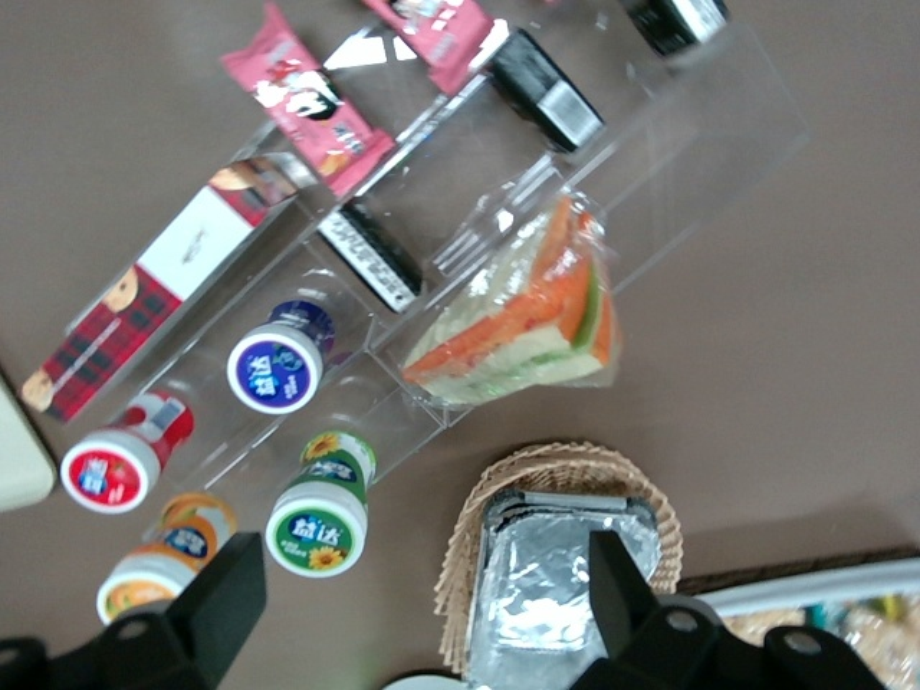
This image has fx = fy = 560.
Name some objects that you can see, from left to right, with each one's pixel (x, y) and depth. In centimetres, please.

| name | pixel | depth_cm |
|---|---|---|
| red plaid cookie box | [194, 246] | 37.1 |
| blue-labeled white-capped bottle | [276, 367] | 34.0 |
| pink snack packet | [281, 74] | 37.8 |
| green-labeled white-capped bottle | [318, 526] | 30.8 |
| pink snack packet | [447, 35] | 37.4 |
| silver foil package | [532, 624] | 52.7 |
| wrapped sandwich | [539, 311] | 25.3 |
| wicker basket | [557, 467] | 51.7 |
| clear plastic display rack | [677, 144] | 46.4 |

